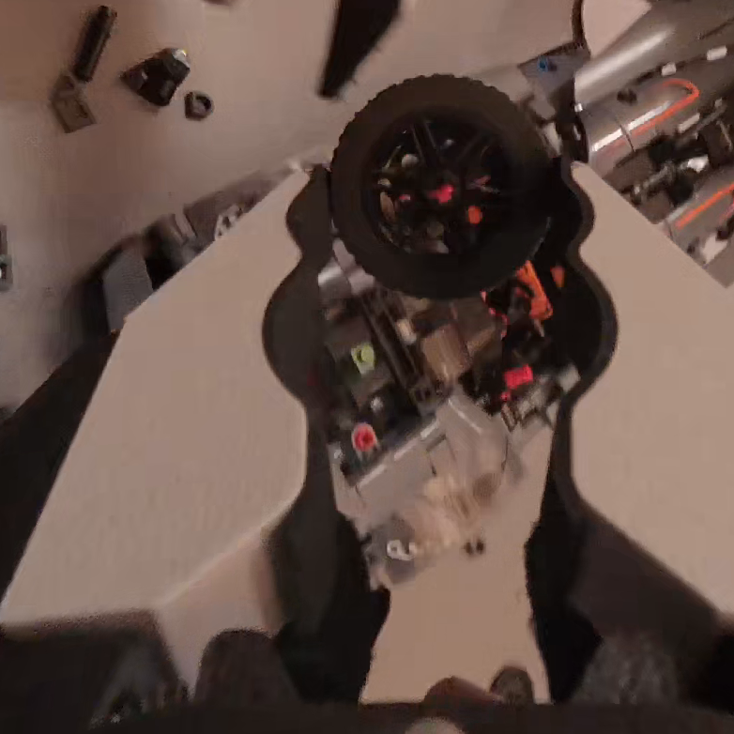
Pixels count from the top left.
How far is the spot at 606,233 from where the picture was taken?
Answer:
10.6 cm
How far off is the spot at 202,500 from whoever took this picture?
Answer:
7.6 cm
What is the distance between the spot at 81,68 and the spot at 489,390, measured point to point?
Answer:
15.8 cm
Estimate how far from the lens the spot at 312,404 is.
Answer:
22.5 cm
Calculate the distance from the spot at 606,233 to the spot at 230,502.
Answer:
6.5 cm
